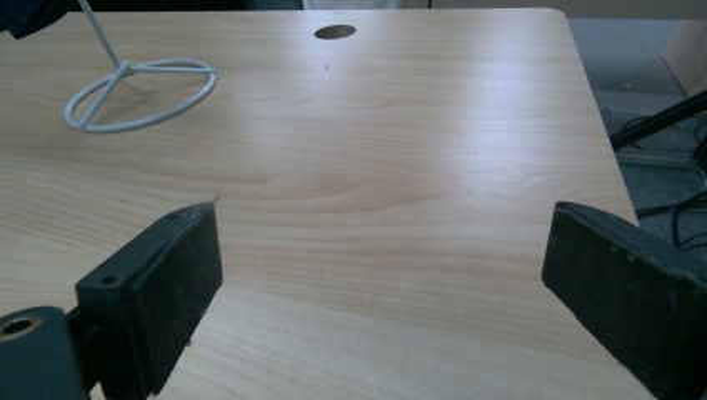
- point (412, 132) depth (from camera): 25.8 cm
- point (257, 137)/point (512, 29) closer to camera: Point (257, 137)
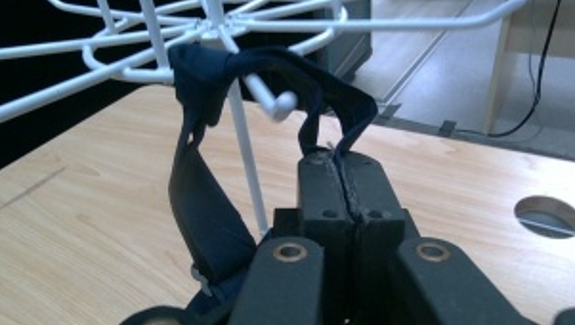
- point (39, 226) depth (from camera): 39.7 cm
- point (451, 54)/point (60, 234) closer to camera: Point (60, 234)
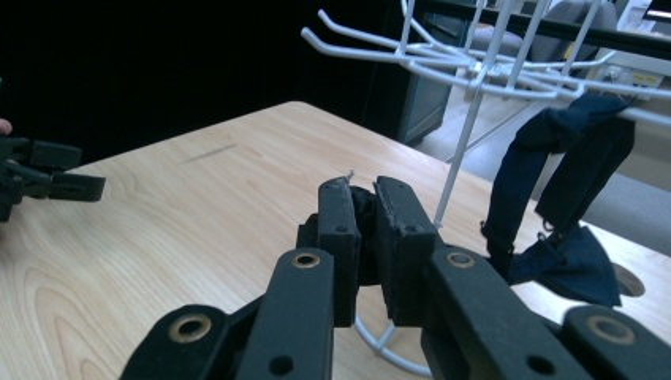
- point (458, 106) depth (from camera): 256.1 cm
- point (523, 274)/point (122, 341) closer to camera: Point (523, 274)
